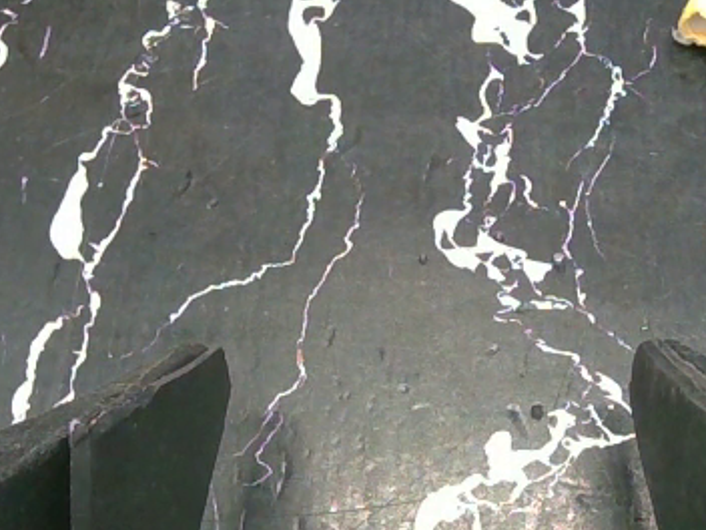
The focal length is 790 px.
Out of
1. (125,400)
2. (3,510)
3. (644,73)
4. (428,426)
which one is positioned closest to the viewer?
(3,510)

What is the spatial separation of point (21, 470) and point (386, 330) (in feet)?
0.35

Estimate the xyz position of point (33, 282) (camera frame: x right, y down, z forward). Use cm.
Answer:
(-7.9, 0.4, 20.6)

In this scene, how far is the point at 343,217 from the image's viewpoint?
0.658 feet

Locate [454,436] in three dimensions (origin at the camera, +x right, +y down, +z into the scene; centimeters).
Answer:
(2.3, 3.8, 17.4)

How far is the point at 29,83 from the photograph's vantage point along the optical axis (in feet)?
0.76

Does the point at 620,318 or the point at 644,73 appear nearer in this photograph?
the point at 620,318

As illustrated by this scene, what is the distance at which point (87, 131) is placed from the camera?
22.3cm

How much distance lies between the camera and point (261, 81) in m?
0.22

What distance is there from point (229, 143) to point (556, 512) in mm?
124

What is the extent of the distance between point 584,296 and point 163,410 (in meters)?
0.10

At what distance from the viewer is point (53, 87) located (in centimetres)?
23.1

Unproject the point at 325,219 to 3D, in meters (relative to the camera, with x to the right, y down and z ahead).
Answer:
(-0.006, -0.011, 0.201)

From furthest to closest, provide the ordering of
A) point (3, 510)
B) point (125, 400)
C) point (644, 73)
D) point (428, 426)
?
1. point (644, 73)
2. point (428, 426)
3. point (125, 400)
4. point (3, 510)

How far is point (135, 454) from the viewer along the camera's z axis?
11.0cm

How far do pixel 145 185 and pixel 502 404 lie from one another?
0.11 m

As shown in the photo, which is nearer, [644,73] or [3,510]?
[3,510]

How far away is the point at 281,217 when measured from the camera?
20.3 cm

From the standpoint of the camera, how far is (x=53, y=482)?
8.8 centimetres

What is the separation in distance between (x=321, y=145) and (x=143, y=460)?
116 mm

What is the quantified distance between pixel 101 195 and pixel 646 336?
0.14 metres

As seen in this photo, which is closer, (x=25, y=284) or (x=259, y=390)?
(x=259, y=390)

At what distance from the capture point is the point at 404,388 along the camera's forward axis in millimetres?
180
